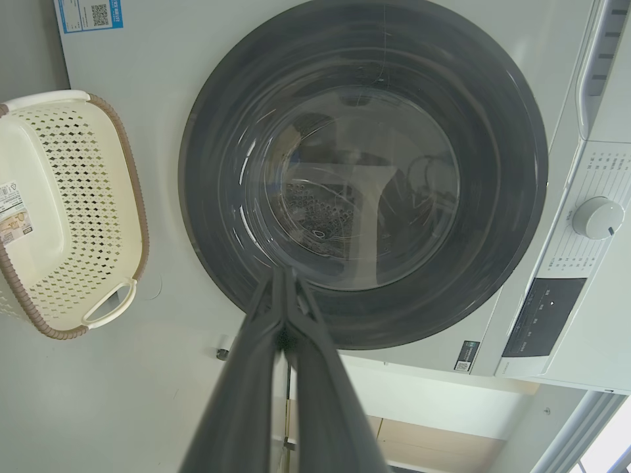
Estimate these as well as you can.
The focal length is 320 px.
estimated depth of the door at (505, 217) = 419 mm
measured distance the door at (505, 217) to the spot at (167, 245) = 495 mm
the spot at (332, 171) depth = 486 mm
